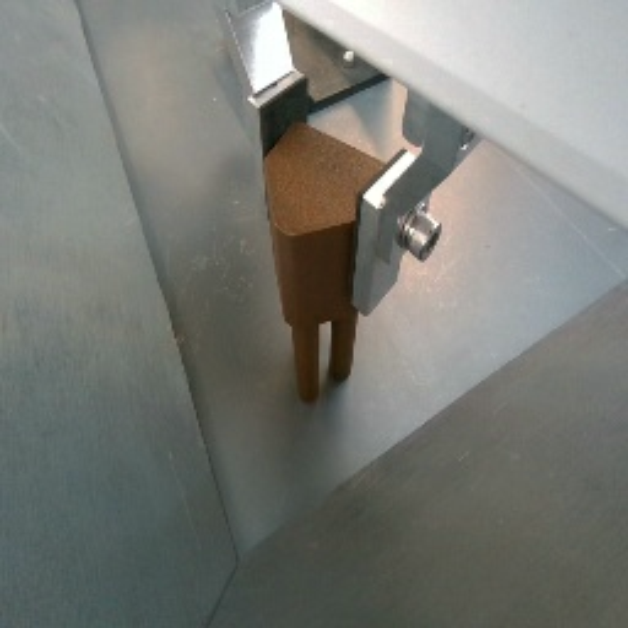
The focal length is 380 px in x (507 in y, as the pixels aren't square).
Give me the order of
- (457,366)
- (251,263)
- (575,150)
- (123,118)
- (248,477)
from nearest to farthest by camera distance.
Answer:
(575,150) < (248,477) < (457,366) < (251,263) < (123,118)

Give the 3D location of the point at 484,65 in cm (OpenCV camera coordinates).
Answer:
(3.2, -3.3, 6.8)

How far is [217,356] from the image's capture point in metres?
0.214

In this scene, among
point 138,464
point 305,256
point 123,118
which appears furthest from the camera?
point 123,118

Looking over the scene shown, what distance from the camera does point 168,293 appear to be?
0.235 m

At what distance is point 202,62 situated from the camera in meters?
0.346

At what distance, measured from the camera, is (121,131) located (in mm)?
306

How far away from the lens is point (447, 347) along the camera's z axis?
0.695ft

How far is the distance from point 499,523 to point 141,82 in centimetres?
36.3

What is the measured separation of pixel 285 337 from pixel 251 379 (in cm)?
2.7

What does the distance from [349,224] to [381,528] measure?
84 mm

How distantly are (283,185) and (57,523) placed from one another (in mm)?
110

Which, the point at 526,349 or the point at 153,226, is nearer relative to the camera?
the point at 526,349

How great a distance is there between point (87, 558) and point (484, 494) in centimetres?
13.4

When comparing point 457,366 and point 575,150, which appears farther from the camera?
point 457,366

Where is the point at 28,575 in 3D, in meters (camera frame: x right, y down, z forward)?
(-0.082, 0.058, 0.112)

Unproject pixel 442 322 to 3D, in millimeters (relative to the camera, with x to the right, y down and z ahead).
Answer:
(78, 4, 219)

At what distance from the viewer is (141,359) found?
0.600ft

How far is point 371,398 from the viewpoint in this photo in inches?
7.88

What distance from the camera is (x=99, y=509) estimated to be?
134mm

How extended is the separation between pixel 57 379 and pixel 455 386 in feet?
0.606

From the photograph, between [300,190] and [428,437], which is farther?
[428,437]

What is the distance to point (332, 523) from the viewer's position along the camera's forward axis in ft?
0.500
